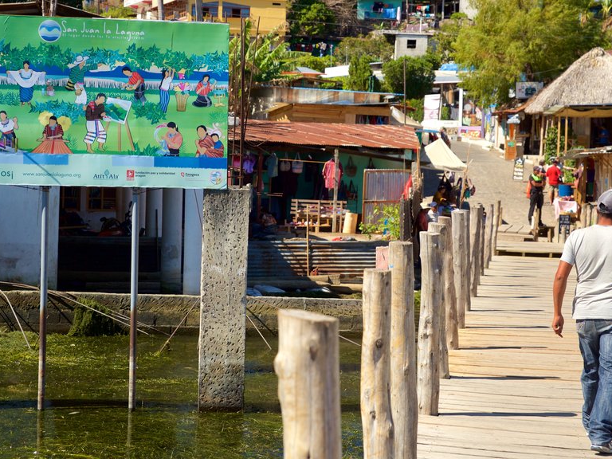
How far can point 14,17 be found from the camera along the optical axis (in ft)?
34.0

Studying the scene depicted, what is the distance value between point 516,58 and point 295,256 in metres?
25.7

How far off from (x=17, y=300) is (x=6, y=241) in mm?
1553

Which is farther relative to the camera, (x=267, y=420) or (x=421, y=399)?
(x=267, y=420)

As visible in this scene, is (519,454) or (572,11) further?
(572,11)

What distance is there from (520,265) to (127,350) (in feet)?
29.1

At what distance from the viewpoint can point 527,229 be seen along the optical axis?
2879cm

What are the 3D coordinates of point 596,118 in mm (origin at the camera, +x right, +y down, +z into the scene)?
(11527, -4414, 37517)

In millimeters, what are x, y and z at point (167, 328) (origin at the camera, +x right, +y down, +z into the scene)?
(-2419, 1736, 16310)

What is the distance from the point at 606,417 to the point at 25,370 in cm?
897

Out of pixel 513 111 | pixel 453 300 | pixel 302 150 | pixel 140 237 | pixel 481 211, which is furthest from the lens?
pixel 513 111

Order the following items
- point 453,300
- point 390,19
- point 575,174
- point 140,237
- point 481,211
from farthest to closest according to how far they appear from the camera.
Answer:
point 390,19
point 575,174
point 140,237
point 481,211
point 453,300

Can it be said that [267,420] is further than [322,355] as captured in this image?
Yes

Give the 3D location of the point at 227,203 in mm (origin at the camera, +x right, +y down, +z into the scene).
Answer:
(-891, -294, 10603)

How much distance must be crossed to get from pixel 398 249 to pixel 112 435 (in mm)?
5013

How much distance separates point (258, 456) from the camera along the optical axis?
9.75 m

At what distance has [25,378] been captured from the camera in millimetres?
12587

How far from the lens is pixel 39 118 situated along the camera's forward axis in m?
10.4

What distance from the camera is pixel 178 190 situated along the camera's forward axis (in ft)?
60.7

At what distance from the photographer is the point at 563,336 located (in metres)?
11.4

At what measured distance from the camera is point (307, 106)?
3464 centimetres

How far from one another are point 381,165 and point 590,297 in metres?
21.6

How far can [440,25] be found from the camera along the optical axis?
73.2 m
